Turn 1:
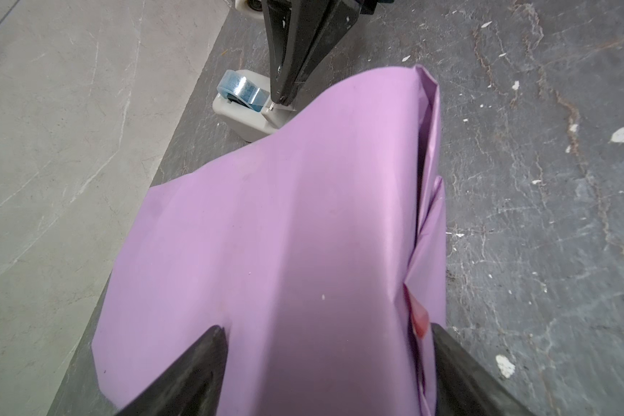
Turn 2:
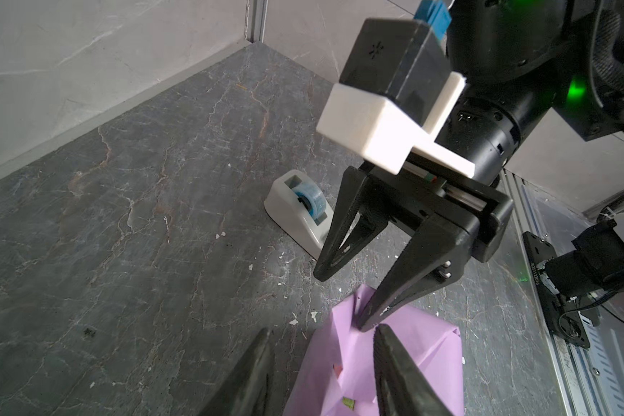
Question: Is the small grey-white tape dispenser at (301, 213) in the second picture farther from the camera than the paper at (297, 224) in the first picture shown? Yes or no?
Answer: Yes

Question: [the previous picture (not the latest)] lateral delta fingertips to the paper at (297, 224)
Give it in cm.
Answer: 1.0 cm to the left

